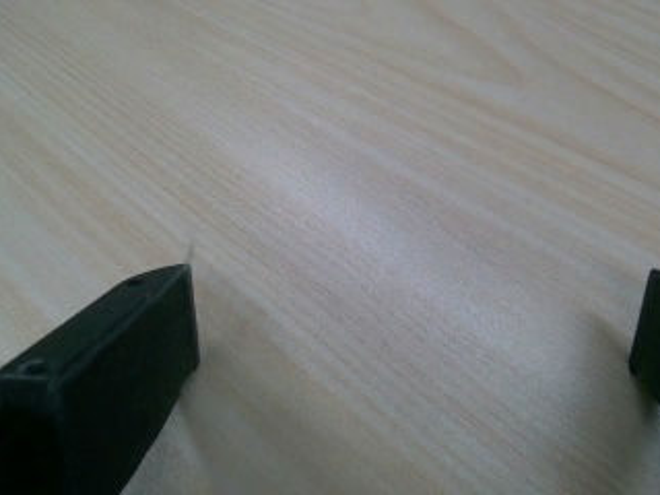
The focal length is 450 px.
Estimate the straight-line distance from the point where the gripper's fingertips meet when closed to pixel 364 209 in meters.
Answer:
0.019

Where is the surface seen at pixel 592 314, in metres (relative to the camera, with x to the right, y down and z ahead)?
(0.061, 0.015, 0.098)

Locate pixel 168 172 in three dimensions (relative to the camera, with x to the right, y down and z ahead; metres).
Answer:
(-0.043, -0.020, 0.125)

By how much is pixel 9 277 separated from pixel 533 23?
0.552 ft

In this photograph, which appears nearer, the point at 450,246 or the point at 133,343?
the point at 133,343

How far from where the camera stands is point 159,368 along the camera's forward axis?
0.241 feet

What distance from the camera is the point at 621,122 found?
12.2 cm

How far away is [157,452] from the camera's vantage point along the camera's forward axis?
0.309 ft

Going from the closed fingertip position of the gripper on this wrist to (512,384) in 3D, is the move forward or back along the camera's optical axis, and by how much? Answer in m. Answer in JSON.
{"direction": "back", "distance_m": 0.018}

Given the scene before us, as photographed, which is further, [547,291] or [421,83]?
[421,83]

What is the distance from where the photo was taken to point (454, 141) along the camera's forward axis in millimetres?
123

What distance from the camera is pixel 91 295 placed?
11.0 cm

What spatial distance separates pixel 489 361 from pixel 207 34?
13.3 cm

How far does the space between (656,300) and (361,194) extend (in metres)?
0.070

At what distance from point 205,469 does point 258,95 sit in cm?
10.0

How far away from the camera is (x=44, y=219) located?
122 mm

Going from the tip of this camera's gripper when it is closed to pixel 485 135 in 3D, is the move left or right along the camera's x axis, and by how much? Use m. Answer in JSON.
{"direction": "right", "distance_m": 0.025}

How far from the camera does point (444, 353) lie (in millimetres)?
98

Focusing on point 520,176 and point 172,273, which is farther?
point 520,176

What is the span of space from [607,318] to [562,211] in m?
0.029

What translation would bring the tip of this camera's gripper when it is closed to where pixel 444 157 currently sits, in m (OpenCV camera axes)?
(0.013, -0.031, 0.010)

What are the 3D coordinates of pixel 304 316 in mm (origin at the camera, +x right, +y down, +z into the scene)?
(-6, 16, 104)

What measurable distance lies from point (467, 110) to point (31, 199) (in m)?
0.122

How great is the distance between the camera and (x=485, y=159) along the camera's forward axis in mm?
119

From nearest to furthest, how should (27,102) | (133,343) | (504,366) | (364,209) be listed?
(133,343)
(504,366)
(364,209)
(27,102)

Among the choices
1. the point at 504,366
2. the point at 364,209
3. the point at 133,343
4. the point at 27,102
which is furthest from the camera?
the point at 27,102

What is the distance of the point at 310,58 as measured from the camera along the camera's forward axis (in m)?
0.142
